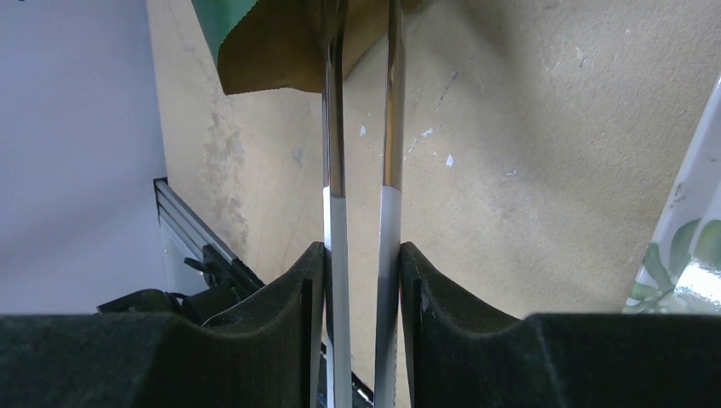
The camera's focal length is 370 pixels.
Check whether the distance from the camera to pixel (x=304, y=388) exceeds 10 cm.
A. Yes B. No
B
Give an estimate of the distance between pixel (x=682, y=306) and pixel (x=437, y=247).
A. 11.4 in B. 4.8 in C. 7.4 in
B
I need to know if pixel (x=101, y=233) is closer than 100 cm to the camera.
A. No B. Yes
B
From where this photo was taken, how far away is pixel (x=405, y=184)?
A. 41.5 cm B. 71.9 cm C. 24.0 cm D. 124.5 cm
C
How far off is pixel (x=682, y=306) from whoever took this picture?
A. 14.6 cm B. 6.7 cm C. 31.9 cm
A
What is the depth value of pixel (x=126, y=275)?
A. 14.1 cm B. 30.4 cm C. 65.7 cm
C
